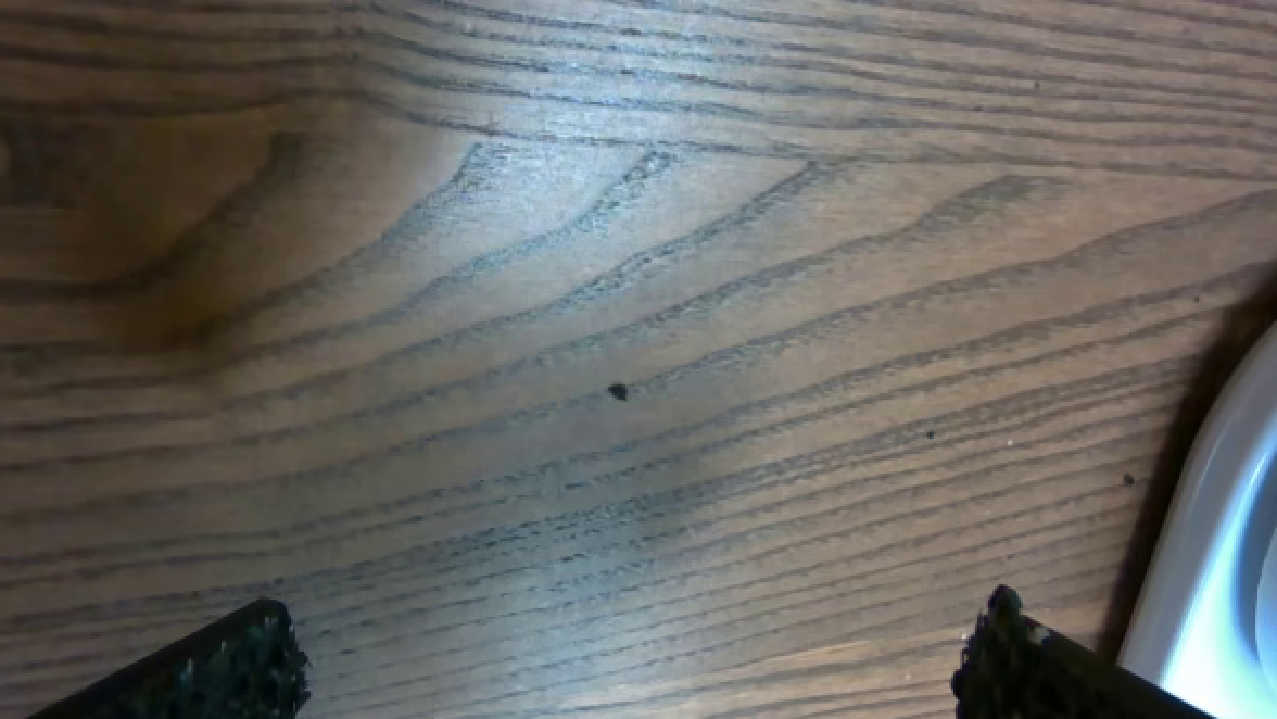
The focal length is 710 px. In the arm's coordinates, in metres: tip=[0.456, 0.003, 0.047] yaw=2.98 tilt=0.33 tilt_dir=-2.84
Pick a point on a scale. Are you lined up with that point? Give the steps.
Scale: at (1234, 626)
Going straight down, the gripper lands at: (563, 480)
Offset right in the image ≈ 0.183 m
Offset up in the image ≈ -0.060 m
Image right, in the arm's axes = (cos(yaw), sin(yaw)) = (cos(2.98), sin(2.98)) = (-0.987, 0.161)
Image up, in the arm's axes = (-sin(yaw), cos(yaw)) = (-0.161, -0.987)
Move = offset right × image right + offset up × image up = 0.183 × (-0.987, 0.161) + (-0.060) × (-0.161, -0.987) = (-0.171, 0.089) m
Goal = tip + move = (0.456, 0.003) + (-0.171, 0.089) = (0.285, 0.092) m
Distance to move = √((-0.171)² + 0.089²) = 0.193 m
Lined up (within 0.02 m)? 0.193 ≥ 0.02, so no
